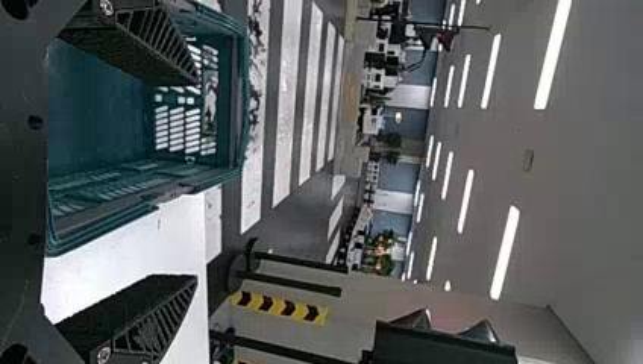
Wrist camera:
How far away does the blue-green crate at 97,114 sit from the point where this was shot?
41.3 cm
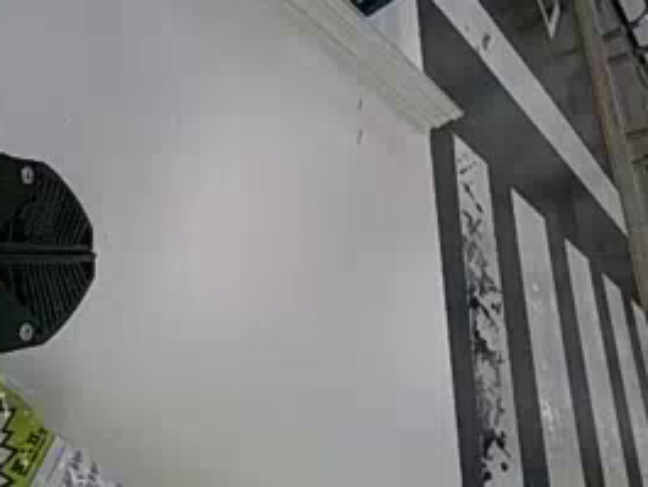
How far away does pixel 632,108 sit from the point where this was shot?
718.3 cm
